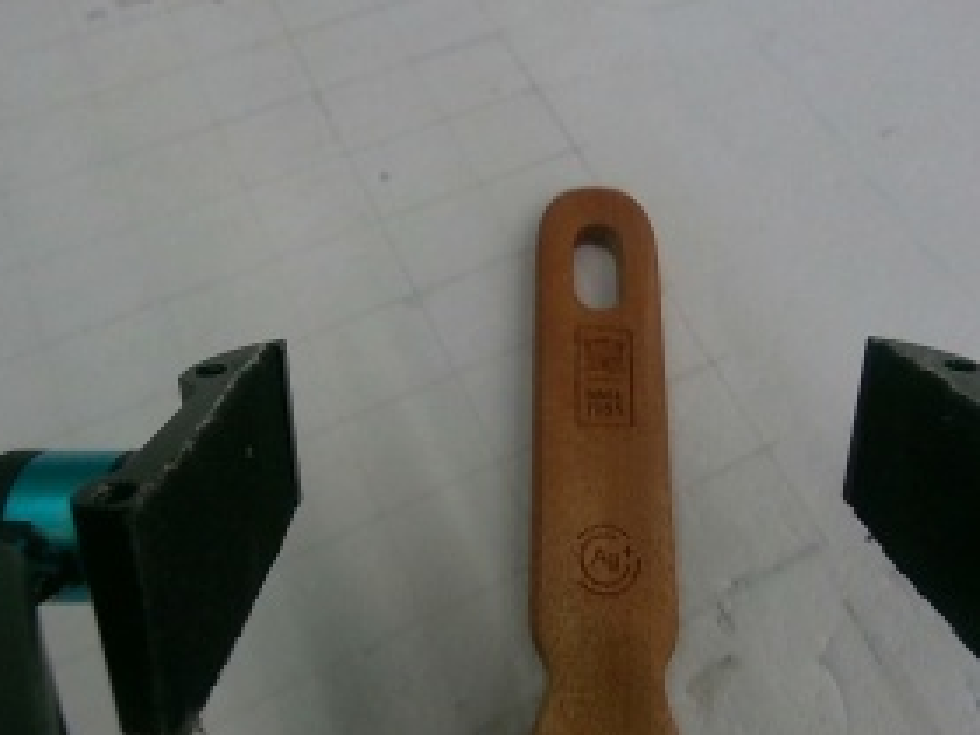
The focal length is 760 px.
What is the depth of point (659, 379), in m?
0.142
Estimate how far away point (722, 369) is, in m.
0.153
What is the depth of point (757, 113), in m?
0.181
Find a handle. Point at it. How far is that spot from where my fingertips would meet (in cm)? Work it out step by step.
Where the fingertips would meet: pixel (553, 400), depth ≈ 11.2 cm
Handle: pixel (600, 477), depth ≈ 13.3 cm
Forward = object depth - fingertip depth = 13.3 - 11.2 = 2.1 cm
Right of the fingertips ≈ 1.0 cm
Down from the fingertips ≈ 1.5 cm
Total distance = sqrt(forward^2 + right^2 + down^2) = sqrt(2.1^2 + 1.0^2 + 1.5^2) = 2.8 cm
